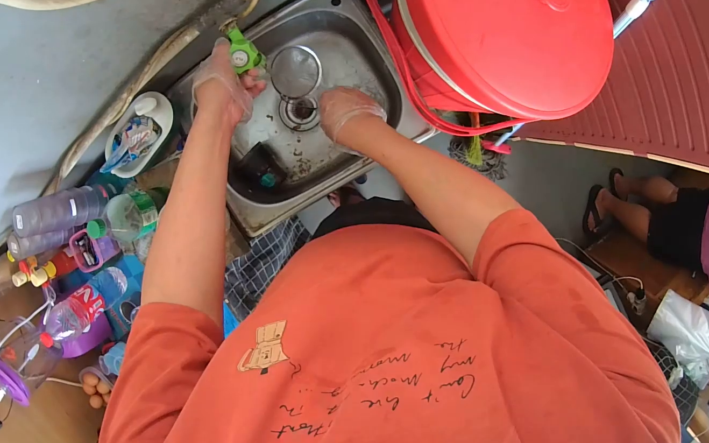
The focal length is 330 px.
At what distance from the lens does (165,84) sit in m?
0.549

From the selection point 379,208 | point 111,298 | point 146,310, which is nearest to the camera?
point 146,310

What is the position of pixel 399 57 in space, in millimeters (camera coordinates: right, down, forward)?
(85, -298, 548)

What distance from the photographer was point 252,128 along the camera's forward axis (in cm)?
78.4

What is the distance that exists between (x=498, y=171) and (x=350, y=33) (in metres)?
0.999

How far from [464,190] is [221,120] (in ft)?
0.975

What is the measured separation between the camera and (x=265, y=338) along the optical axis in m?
0.253

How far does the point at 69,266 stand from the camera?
598mm

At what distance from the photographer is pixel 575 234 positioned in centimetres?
149.7

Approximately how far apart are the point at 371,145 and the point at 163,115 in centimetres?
42.2

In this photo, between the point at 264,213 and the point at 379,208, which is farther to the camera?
the point at 264,213

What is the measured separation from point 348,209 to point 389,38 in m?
0.324

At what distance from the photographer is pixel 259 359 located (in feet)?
0.755

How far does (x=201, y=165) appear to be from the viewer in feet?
1.150

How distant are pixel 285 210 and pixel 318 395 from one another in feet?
1.729

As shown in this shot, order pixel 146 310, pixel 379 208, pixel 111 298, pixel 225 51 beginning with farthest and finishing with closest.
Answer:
pixel 111 298, pixel 379 208, pixel 225 51, pixel 146 310

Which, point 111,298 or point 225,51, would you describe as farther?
point 111,298

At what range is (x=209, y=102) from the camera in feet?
1.163

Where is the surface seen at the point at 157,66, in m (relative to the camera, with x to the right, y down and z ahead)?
(-0.323, -0.260, 0.435)

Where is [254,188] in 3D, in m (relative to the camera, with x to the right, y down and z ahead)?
(-0.231, -0.076, 0.741)

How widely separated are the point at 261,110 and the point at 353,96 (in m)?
0.405

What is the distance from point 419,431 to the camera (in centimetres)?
15.8
